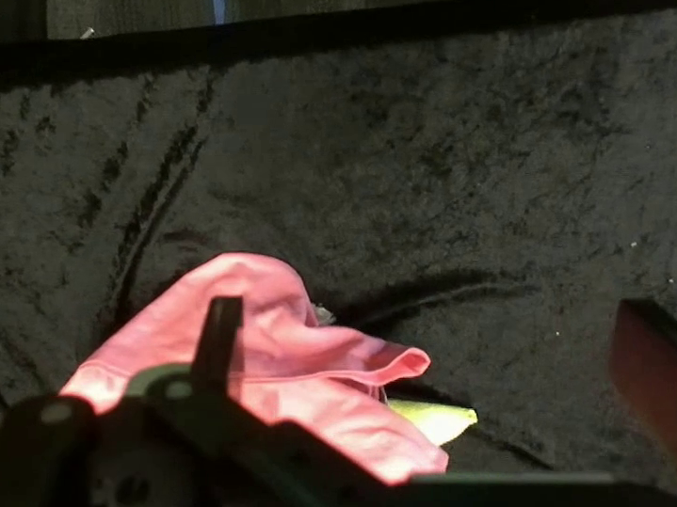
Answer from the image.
### So how far away from us is point 69,316 in this picture (centimetres)? Round it.
56 cm

### distance from point 103,197 to point 13,14 (centimetres)? Round it.
83 cm

### Which of point 103,197 and point 13,14 is at the front, depth-wise?
point 103,197

### Can you estimate how far point 10,88 is from point 388,206 (centimetres)? Round it.
30 cm

### Say the depth of point 10,88. In centimetres, please. Round it.
48 cm

### Depth reading at point 480,331 (centimetres)? Round it.
61 cm

